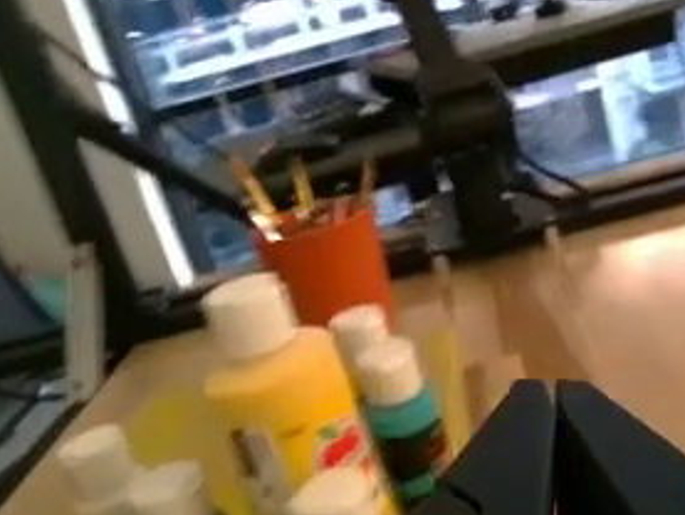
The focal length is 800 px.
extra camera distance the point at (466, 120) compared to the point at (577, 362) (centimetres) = 20.1
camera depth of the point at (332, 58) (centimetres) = 381.7
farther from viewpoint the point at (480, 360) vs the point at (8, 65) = point at (8, 65)
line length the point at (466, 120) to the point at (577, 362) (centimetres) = 27.9
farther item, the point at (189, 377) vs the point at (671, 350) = point at (189, 377)
